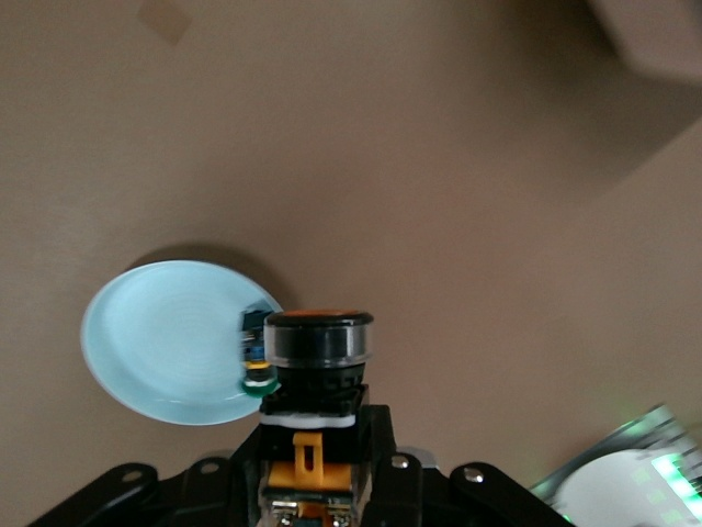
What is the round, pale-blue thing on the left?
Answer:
A plate or shallow dish
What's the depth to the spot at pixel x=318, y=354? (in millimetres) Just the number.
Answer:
131
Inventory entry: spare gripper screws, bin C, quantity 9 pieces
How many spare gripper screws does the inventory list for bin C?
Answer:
The inventory lists 9 pieces.
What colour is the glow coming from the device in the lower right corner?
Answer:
Green
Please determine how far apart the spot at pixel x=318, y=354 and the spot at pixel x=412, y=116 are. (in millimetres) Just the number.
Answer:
259
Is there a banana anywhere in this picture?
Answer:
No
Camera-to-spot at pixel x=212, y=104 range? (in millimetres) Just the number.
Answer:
318
